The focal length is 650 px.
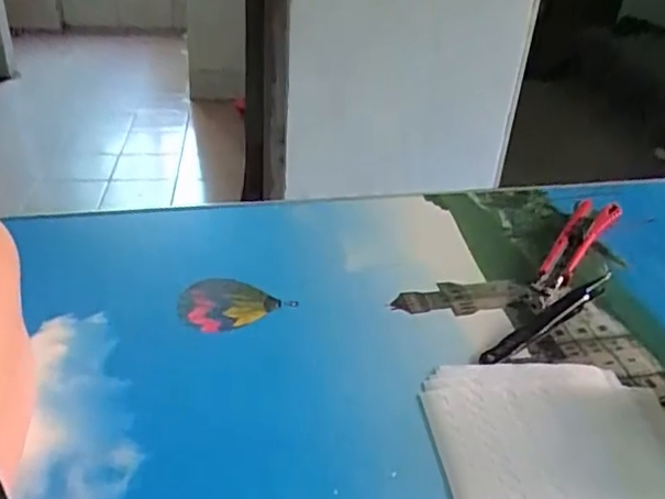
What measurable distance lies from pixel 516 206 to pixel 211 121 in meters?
1.651

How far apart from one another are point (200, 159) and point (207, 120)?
0.650 feet

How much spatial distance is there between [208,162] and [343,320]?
191.6 centimetres

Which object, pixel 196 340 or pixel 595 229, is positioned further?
pixel 595 229

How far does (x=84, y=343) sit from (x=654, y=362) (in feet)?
0.964

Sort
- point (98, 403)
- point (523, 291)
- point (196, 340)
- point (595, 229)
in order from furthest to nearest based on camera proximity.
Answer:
point (595, 229), point (523, 291), point (196, 340), point (98, 403)

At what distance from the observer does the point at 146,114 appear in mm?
2051

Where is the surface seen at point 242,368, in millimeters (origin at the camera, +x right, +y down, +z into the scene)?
(-43, 57, 311)

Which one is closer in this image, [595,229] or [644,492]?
[644,492]

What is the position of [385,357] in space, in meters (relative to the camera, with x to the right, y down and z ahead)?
(0.027, 0.055, 0.326)

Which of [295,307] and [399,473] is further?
[295,307]

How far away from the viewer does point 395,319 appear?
1.159ft

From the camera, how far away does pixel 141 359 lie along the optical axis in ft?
1.042

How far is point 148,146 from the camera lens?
2073 mm

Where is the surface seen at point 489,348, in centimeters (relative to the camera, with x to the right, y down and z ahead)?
(8.2, 5.2, 33.7)

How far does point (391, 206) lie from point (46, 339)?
0.778 feet

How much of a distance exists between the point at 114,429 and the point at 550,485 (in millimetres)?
185

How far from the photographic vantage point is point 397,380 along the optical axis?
31.5cm

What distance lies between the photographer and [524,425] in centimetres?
28.7

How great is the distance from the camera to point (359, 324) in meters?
0.344

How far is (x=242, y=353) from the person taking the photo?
32.1 cm

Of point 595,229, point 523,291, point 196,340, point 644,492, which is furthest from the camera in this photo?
point 595,229

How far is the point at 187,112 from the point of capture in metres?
2.077
